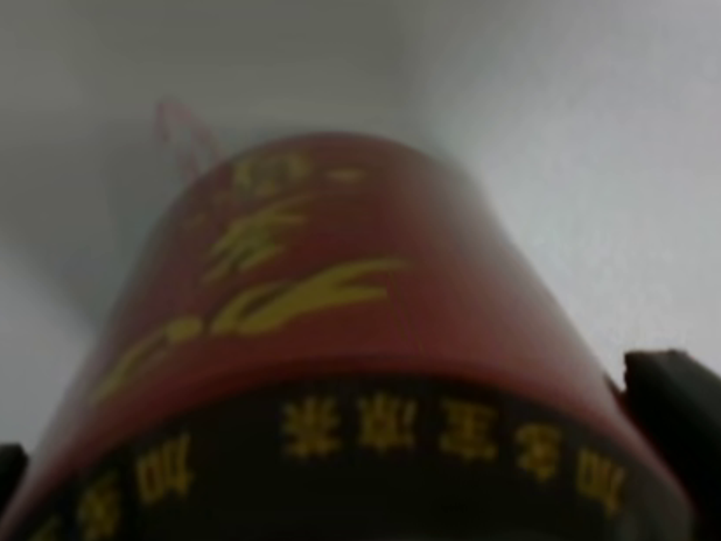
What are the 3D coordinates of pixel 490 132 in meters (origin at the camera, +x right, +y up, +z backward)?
(0.021, 0.022, -0.167)

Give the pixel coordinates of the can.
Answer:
(336,303)

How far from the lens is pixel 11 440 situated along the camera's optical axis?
0.183 meters

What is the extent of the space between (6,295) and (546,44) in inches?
3.79

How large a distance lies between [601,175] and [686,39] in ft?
0.081

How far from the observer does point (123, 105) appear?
0.546 ft

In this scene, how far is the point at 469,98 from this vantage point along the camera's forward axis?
0.166 m

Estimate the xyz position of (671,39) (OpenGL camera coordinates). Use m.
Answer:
(0.049, 0.036, -0.163)

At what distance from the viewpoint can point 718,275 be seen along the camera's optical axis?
173 mm

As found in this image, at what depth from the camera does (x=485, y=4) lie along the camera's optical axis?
162 millimetres

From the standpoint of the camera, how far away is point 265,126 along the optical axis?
0.169 metres

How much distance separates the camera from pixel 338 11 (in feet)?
0.533

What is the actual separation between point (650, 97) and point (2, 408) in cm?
11.8

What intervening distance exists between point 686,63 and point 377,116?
0.049 metres

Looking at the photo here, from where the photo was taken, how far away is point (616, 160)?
16.8 centimetres
